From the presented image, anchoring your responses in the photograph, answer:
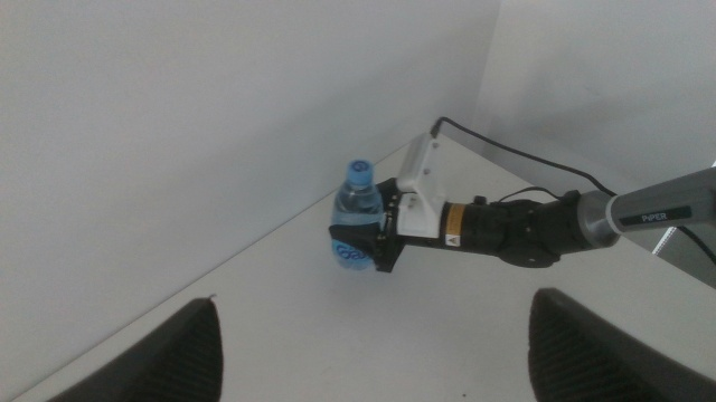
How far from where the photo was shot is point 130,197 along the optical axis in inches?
21.02

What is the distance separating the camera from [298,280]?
2.265 ft

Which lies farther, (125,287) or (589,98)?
(589,98)

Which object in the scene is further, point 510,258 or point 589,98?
point 589,98

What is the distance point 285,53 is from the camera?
0.581 metres

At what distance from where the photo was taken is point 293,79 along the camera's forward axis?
61.4 cm

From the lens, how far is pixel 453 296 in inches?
26.60

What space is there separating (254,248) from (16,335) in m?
0.297

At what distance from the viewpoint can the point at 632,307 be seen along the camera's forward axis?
0.670 m

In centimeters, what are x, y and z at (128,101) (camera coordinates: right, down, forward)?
(-21.8, -9.5, 47.1)

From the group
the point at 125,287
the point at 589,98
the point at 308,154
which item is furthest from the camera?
the point at 589,98

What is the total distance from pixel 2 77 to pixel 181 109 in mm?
162

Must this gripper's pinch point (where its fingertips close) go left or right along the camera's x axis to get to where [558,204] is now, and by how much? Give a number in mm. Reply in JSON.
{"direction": "right", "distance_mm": 190}

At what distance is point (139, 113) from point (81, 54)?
81mm

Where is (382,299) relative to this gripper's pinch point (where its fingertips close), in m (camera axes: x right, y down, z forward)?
(0.021, 0.099, 0.551)

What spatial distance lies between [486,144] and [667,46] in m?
0.404

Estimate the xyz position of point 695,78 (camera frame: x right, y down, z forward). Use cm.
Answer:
(47.4, -17.9, 72.5)

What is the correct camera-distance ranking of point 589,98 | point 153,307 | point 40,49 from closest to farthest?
point 40,49 < point 153,307 < point 589,98

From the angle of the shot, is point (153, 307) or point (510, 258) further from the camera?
point (153, 307)

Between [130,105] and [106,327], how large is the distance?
11.59 inches

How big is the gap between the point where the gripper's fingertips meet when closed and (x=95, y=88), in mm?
422

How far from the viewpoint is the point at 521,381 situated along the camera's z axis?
0.593 m

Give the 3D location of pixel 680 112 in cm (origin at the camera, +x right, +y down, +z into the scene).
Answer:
(47.6, -13.8, 76.3)

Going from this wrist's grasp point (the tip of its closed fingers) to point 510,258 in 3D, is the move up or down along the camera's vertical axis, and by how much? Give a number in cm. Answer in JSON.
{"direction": "down", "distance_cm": 3.1}

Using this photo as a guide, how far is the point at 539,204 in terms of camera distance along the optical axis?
21.19 inches

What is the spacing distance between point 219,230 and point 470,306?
1.129 feet

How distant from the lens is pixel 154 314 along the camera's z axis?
25.62 inches
